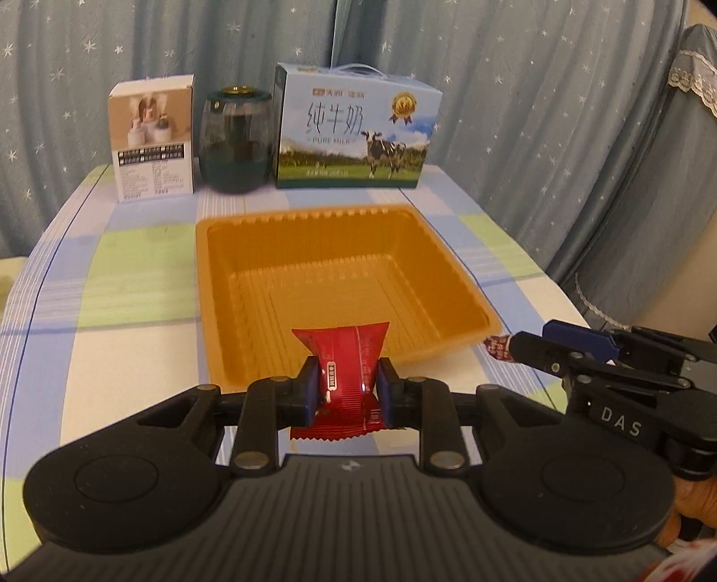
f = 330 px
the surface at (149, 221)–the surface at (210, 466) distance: 47.4 cm
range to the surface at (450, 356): 35.4 cm
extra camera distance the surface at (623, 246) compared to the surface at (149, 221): 54.3 cm
